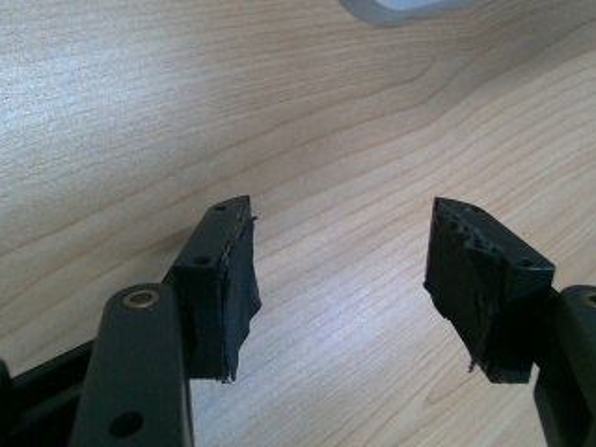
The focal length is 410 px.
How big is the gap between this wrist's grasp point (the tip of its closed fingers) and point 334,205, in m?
0.03

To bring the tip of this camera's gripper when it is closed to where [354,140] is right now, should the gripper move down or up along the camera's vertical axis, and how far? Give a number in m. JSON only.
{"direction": "up", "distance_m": 0.037}

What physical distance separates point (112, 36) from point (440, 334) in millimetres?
159

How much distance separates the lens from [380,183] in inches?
5.97

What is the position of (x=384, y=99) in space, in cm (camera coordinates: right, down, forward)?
(3.2, -4.6, 15.1)

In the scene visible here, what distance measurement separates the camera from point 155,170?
11.1 centimetres

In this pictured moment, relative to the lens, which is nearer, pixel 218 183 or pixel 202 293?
pixel 202 293

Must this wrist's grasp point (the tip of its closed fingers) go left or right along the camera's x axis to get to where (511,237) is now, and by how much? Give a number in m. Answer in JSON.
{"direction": "right", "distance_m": 0.035}

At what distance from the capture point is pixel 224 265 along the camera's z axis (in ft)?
0.25

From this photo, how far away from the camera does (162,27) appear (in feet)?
0.36

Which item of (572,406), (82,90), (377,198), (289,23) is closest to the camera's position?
(572,406)

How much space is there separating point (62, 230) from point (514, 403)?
215 millimetres

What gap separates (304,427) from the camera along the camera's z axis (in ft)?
0.46

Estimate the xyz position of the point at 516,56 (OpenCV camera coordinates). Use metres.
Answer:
(0.104, -0.079, 0.190)

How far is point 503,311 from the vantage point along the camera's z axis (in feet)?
0.25

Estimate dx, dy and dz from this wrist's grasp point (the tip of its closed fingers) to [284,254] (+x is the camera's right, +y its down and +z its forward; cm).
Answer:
(-1.5, 0.2, 1.9)

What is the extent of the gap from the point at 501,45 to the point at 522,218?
0.271ft

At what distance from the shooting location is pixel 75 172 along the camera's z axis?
3.99 inches

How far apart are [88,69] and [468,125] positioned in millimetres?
146

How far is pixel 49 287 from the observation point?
100mm

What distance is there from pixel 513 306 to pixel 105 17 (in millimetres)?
116

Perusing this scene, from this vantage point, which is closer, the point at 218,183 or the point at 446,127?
the point at 218,183

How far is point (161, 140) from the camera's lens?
0.366 ft

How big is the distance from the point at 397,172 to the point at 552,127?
0.11 meters

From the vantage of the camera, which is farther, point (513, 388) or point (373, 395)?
point (513, 388)

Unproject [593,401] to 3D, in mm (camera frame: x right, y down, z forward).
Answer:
(43, 26, 57)

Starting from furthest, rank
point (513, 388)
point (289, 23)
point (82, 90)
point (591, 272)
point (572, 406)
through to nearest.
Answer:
1. point (591, 272)
2. point (513, 388)
3. point (289, 23)
4. point (82, 90)
5. point (572, 406)
